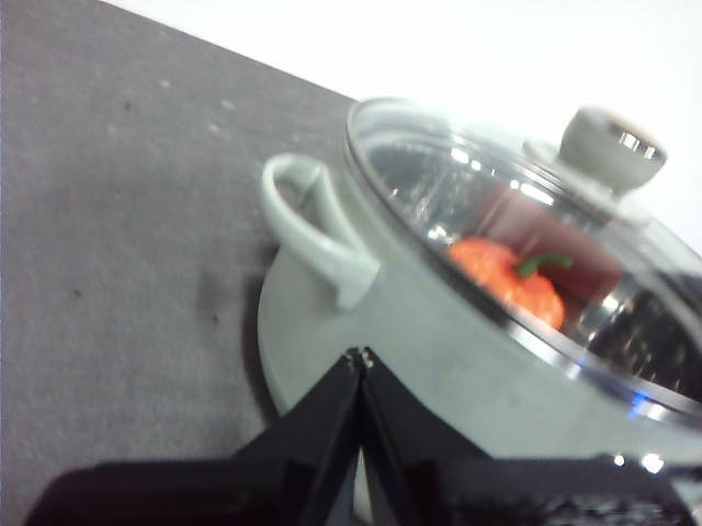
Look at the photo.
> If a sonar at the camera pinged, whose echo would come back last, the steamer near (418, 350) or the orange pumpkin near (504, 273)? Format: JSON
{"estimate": "the orange pumpkin"}
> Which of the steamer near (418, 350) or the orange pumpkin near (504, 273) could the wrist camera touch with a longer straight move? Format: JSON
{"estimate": "the orange pumpkin"}
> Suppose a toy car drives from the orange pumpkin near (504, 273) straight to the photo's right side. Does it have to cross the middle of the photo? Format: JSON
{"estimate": "no"}
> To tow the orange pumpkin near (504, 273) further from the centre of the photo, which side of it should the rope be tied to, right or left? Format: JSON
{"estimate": "right"}
